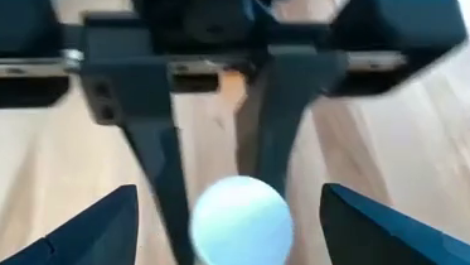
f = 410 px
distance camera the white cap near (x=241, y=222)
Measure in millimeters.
98mm
